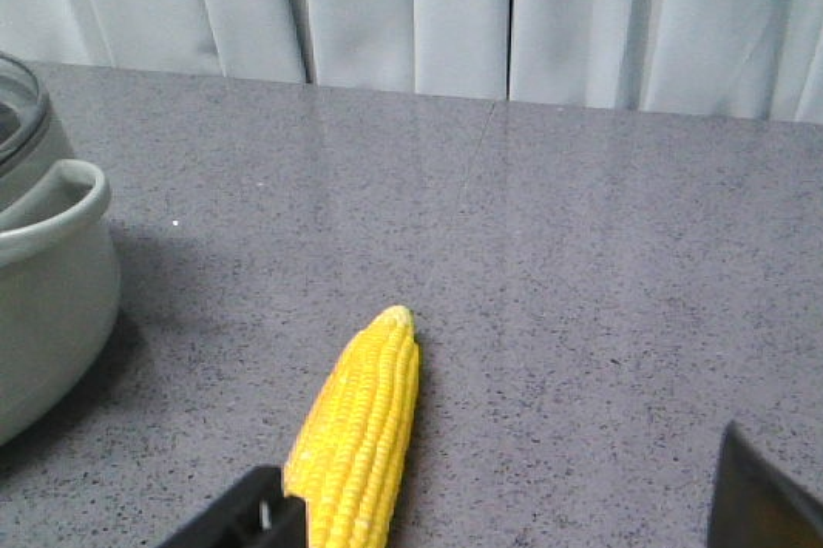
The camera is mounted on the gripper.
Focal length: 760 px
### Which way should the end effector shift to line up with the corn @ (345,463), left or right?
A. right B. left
B

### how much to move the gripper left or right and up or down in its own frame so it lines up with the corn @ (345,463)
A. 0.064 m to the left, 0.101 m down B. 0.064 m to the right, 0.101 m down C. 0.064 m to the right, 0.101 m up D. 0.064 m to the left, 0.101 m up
A

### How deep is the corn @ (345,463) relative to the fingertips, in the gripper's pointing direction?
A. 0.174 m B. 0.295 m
A

